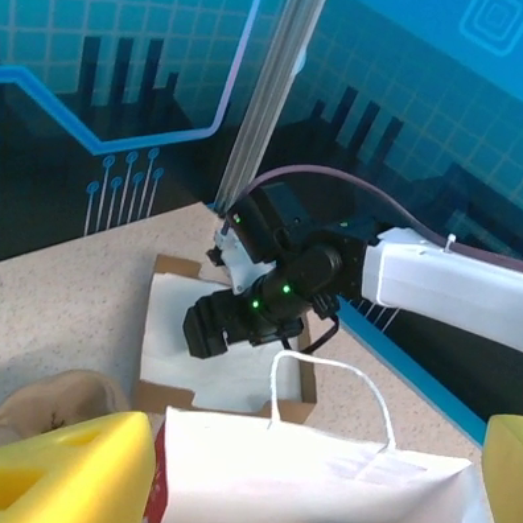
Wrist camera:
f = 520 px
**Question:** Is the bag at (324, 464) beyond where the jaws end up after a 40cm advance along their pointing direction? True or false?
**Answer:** false

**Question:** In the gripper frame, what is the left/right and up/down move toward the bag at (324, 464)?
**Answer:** 0.5cm right, then 20.9cm down

